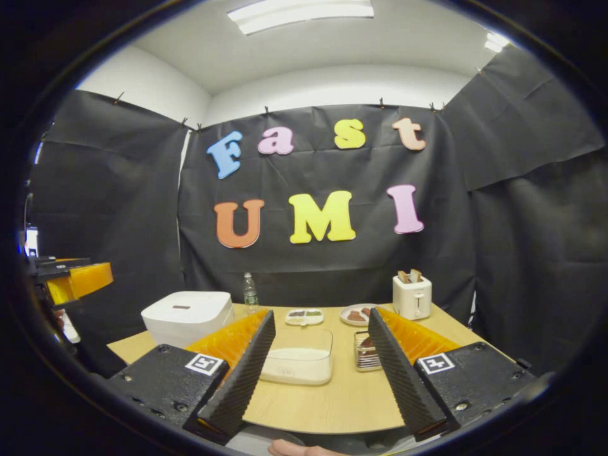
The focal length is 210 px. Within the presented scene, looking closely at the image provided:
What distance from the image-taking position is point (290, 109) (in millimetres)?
1212

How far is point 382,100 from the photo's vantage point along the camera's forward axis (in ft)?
3.888

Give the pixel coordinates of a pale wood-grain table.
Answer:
(319, 406)

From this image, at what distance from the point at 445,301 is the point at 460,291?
0.378 feet

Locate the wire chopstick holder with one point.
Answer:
(365, 358)

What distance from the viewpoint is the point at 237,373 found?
6.8cm

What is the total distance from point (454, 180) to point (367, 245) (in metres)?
0.732

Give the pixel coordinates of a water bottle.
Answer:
[249,294]

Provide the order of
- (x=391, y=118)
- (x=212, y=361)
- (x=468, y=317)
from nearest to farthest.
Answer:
(x=212, y=361) → (x=468, y=317) → (x=391, y=118)

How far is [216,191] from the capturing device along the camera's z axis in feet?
3.764

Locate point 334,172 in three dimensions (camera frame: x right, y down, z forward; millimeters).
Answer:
(172, -368, 1134)

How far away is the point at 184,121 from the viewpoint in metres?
1.107

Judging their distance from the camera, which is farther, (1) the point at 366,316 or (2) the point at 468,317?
(2) the point at 468,317

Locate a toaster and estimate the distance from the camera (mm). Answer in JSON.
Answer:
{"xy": [412, 297], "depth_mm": 626}

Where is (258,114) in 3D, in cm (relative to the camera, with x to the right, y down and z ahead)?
(-34.6, -93.2, 122.6)

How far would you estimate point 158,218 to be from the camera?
3.381 feet

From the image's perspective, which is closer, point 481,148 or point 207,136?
point 481,148

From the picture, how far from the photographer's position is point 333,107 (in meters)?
1.167

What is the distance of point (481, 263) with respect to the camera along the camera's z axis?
2.680 feet

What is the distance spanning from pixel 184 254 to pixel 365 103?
1727 millimetres

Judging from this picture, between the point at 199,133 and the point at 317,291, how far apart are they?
146.9 cm
